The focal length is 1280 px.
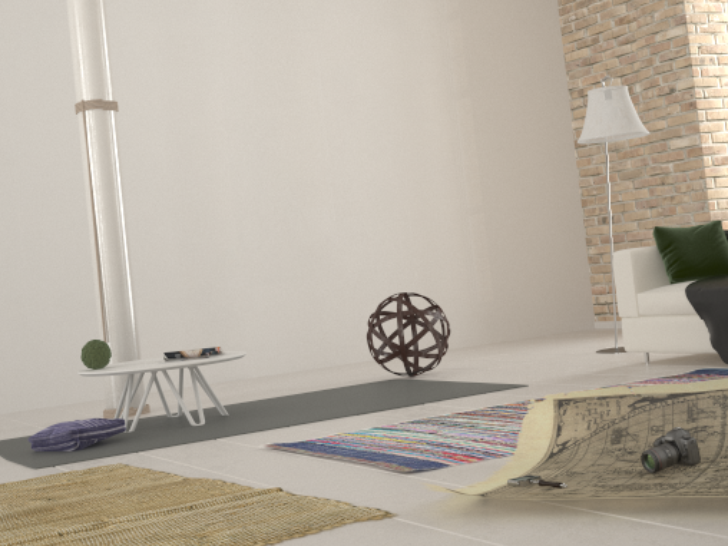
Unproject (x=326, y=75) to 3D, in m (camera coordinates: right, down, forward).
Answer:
(-0.30, -1.57, 10.08)

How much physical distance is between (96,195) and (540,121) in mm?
4682

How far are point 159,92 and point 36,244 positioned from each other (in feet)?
4.81

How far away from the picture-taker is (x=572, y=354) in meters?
8.70

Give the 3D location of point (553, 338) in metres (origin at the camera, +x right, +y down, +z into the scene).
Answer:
(1.53, 0.53, 10.41)

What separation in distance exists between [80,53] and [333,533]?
483 cm

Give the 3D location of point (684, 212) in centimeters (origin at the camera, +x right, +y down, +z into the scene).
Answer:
(250, -47, 1004)

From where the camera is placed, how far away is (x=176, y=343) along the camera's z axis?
9402 mm

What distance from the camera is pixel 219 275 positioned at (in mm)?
9580

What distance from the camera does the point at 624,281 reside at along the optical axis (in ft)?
24.6

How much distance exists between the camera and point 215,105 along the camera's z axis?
963 centimetres

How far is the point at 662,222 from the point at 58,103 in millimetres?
4808

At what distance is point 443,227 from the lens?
10.5 metres

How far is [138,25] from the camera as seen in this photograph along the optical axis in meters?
9.37

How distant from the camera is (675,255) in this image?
7372mm

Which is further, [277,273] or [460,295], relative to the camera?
[460,295]

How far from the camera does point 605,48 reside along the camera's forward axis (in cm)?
1066

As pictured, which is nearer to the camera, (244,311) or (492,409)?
(492,409)

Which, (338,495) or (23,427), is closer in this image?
(338,495)

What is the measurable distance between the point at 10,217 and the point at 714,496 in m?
6.58

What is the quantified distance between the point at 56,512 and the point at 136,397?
3.29 metres

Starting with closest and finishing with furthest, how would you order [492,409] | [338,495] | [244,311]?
[338,495] < [492,409] < [244,311]

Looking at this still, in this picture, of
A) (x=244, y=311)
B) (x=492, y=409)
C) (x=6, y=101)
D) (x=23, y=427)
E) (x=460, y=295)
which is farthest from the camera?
(x=460, y=295)
